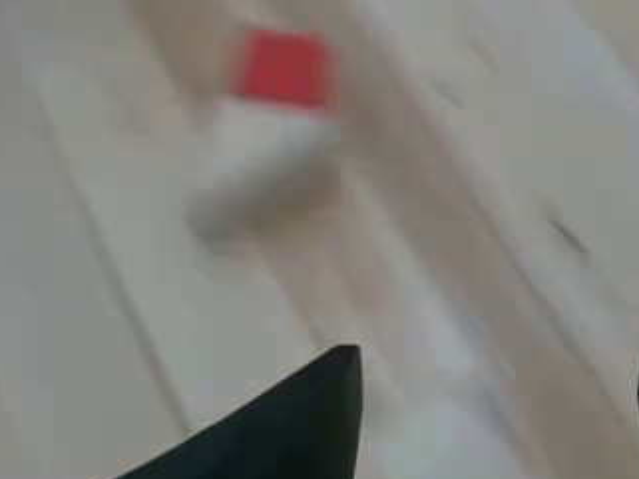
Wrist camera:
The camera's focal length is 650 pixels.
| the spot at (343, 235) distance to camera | 24cm. |
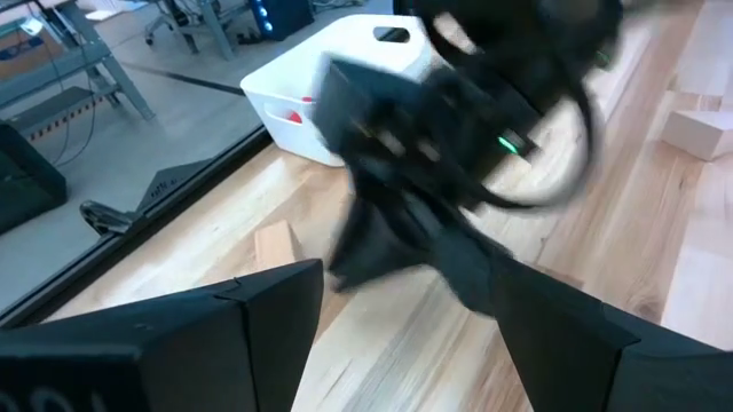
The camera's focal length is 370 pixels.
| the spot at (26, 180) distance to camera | 209cm. |
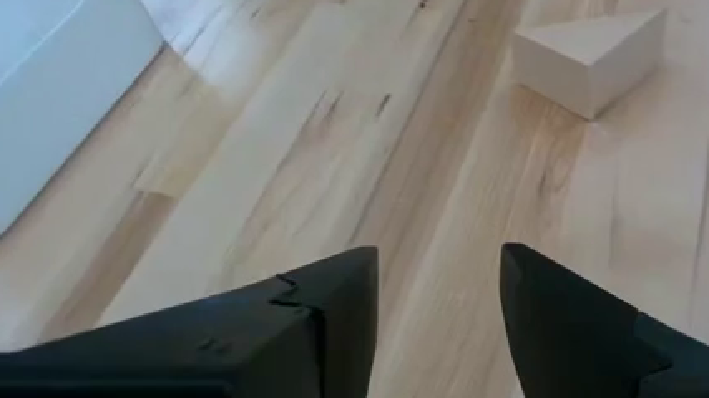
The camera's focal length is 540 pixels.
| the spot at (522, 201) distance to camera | 20cm. |
